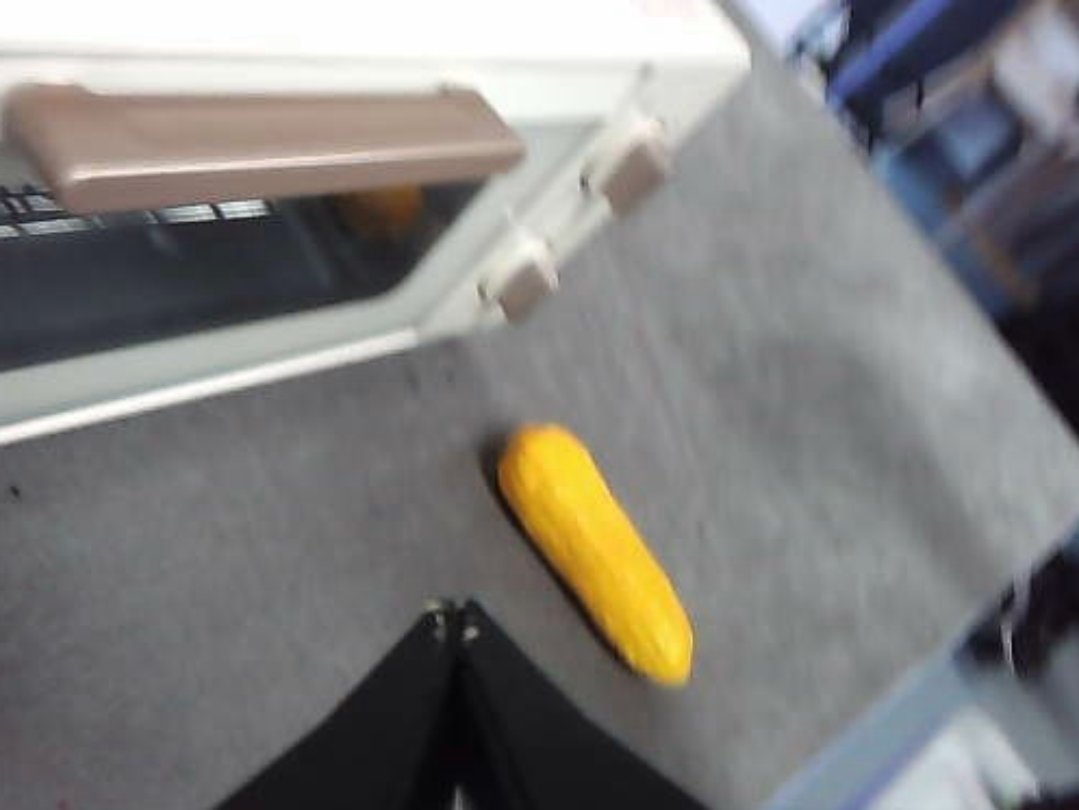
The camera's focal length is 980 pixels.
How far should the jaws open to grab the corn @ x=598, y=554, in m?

0.042 meters wide.

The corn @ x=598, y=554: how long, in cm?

About 14.0 centimeters, I think.

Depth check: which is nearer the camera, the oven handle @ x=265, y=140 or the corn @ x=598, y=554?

The oven handle, by the look of it.

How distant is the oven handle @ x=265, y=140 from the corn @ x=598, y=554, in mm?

My estimate is 277 millimeters.

